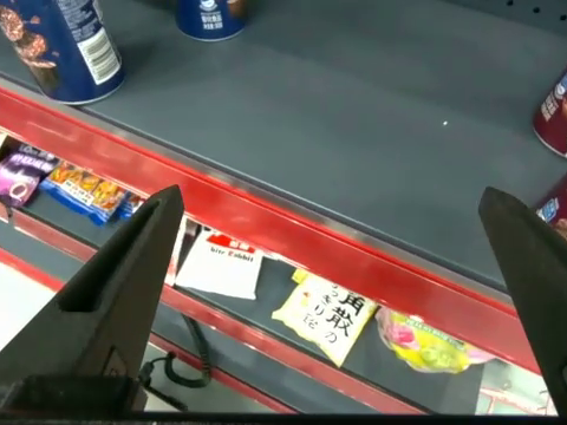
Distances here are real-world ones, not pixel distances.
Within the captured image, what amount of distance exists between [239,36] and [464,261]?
0.271m

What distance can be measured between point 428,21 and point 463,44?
1.72 inches

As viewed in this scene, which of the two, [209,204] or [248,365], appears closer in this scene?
[209,204]

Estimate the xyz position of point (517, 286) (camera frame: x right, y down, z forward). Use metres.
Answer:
(0.064, 0.020, 0.103)

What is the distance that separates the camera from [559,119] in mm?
269

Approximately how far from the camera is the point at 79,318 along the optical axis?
0.250 feet

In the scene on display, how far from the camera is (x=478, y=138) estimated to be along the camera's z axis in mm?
292

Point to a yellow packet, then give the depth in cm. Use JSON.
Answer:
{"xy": [331, 315], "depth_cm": 60.9}

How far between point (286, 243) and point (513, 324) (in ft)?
0.488

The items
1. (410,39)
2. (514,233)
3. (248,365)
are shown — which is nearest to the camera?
(514,233)

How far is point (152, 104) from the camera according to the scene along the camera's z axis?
0.304m

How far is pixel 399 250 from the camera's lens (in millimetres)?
233

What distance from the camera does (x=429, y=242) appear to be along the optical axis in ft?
0.794

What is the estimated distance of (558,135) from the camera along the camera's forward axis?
274mm

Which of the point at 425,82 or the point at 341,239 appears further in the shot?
the point at 425,82

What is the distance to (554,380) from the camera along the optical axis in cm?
8.6

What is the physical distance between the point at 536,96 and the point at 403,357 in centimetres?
41.7

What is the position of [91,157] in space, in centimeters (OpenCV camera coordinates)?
(-14.8, -4.2, 30.6)
